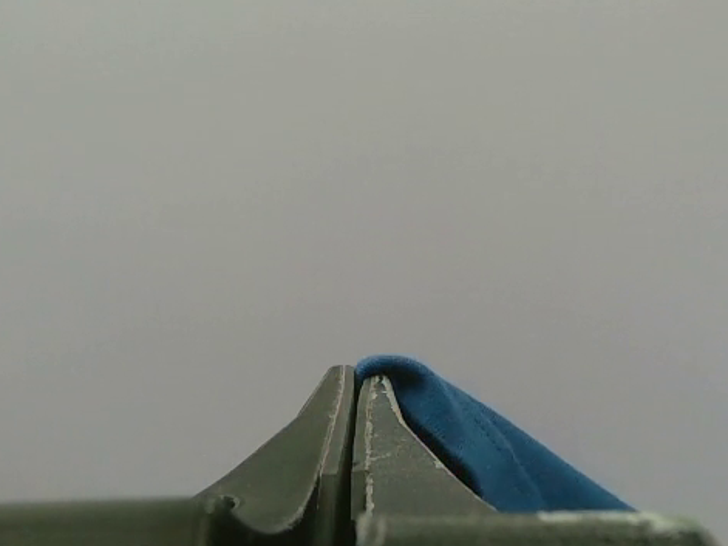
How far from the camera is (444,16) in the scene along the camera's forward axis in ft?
1.740

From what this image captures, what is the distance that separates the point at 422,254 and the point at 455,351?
8.8 centimetres

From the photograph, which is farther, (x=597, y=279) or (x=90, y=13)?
(x=597, y=279)

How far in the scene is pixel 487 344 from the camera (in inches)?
20.70

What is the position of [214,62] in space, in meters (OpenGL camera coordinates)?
(-0.113, 0.158, -0.460)

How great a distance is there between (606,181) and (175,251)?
0.407 meters

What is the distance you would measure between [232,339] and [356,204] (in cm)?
14.3

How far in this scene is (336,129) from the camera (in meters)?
0.488

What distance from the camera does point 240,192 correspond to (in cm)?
45.8

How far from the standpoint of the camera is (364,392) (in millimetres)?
126

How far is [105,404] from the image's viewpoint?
41.5cm

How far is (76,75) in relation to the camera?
0.428 m

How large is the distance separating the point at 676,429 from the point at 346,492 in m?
0.635

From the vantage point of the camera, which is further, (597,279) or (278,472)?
(597,279)

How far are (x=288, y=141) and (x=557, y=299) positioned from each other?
284 mm

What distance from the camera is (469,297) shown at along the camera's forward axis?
0.520m

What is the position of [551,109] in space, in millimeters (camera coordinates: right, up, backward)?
(176, 154, -562)

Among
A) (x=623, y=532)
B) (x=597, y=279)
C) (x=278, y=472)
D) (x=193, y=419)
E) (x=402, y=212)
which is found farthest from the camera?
(x=597, y=279)

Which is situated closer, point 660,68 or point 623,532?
point 623,532

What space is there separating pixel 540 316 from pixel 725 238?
257mm

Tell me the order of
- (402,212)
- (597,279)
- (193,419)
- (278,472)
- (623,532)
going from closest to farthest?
(623,532) → (278,472) → (193,419) → (402,212) → (597,279)

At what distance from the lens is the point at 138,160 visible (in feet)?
1.432

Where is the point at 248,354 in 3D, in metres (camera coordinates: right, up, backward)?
(-0.086, -0.061, -0.450)
